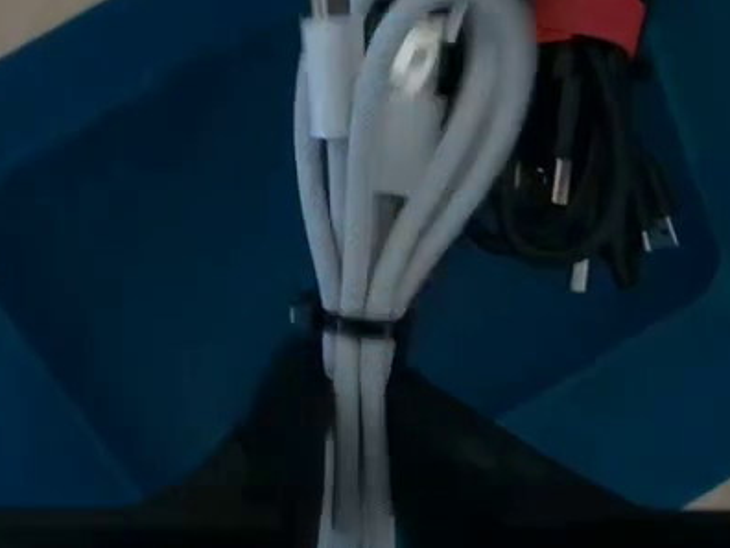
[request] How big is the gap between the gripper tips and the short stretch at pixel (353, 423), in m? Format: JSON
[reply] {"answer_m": 0.014}
